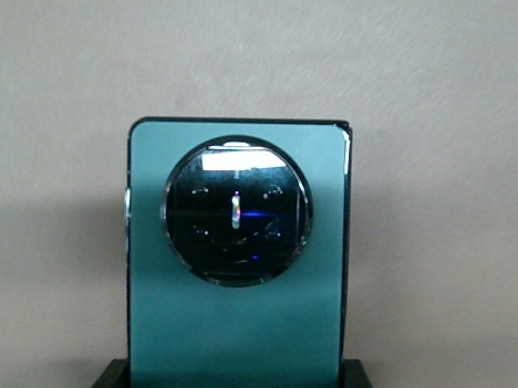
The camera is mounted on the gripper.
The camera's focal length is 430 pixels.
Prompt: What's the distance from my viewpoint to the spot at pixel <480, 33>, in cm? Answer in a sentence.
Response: The camera sees the spot at pixel <480, 33> at a depth of 15.4 cm.

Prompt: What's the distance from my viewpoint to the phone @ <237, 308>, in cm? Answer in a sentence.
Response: The camera sees the phone @ <237, 308> at a depth of 12.8 cm.

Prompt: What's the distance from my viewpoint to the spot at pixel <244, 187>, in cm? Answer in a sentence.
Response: The camera sees the spot at pixel <244, 187> at a depth of 11.8 cm.

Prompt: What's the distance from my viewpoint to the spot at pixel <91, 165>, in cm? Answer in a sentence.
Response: The camera sees the spot at pixel <91, 165> at a depth of 15.4 cm.

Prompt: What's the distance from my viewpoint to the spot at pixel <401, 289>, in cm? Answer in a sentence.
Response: The camera sees the spot at pixel <401, 289> at a depth of 16.2 cm.

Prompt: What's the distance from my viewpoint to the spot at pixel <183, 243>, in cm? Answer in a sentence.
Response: The camera sees the spot at pixel <183, 243> at a depth of 12.1 cm.

